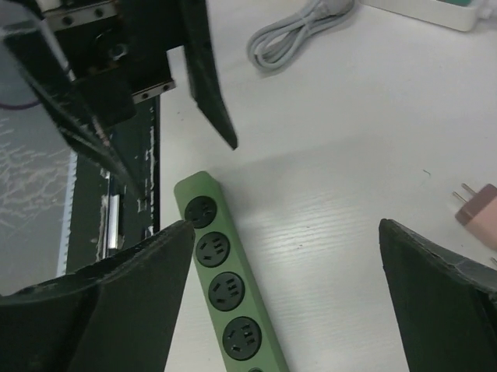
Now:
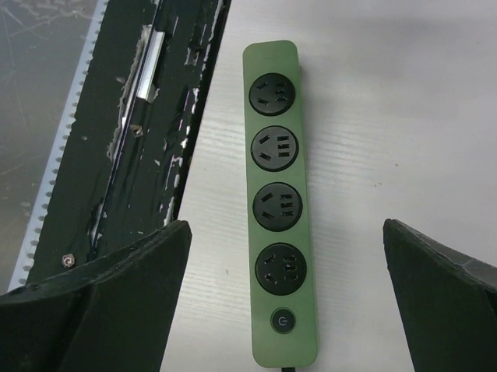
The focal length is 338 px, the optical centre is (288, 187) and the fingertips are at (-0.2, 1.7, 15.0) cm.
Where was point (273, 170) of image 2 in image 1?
[215, 265]
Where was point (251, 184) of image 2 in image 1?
[203, 282]
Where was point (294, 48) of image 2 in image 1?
[209, 175]
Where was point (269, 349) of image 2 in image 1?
out of view
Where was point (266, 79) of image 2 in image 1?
[194, 202]
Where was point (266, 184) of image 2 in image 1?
[213, 278]
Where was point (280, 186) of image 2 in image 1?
[224, 275]
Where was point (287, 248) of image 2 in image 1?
[241, 320]
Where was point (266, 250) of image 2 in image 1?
[227, 327]
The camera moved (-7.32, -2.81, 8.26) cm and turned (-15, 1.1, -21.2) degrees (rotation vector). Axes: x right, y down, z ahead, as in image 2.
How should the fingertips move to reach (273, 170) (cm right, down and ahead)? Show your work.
In image 1: (215, 265)
Lens distortion: small
With the camera's turn undone = (215, 265) rotated by (15, -1.1, 21.2) degrees = (202, 145)
Shift in x = 202 - 273 = -71 px
Pixels from centre = 202 - 288 = -86 px
Depth = (focal length · move right - pixels from centre · move ahead) / shift = (338 · (-7.32) - (-86) · 8.26) / (-71) = (-2474.16 - (-710.36)) / (-71) = -1763.8 / (-71) = 24.8 cm
Right of the camera = (x - centre x) · depth / focal length = (273 - 288) · 24.8 / 338 = -1.1 cm
Down from the camera = (y - centre y) · depth / focal length = (170 - 187) · 24.8 / 338 = -1.2 cm
Offset = (right, down, depth) - fingertips = (-1.1, -1.2, 24.8) - (-0.2, 1.7, 15.0) = (-0.9, -2.9, 9.8) cm
Is that point where the fingertips would close? no
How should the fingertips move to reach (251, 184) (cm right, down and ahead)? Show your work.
In image 1: (203, 282)
Lens distortion: small
With the camera's turn undone = (203, 282) rotated by (15, -1.1, 21.2) degrees = (186, 156)
Shift in x = 186 - 251 = -65 px
Pixels from centre = 186 - 288 = -102 px
Depth = (focal length · move right - pixels from centre · move ahead) / shift = (338 · (-7.32) - (-102) · 8.26) / (-65) = (-2474.16 - (-842.52)) / (-65) = -1631.64 / (-65) = 25.1 cm
Right of the camera = (x - centre x) · depth / focal length = (251 - 288) · 25.1 / 338 = -2.7 cm
Down from the camera = (y - centre y) · depth / focal length = (184 - 187) · 25.1 / 338 = -0.2 cm
Offset = (right, down, depth) - fingertips = (-2.7, -0.2, 25.1) - (-0.2, 1.7, 15.0) = (-2.5, -1.9, 10.1) cm
Is that point where the fingertips would close? no
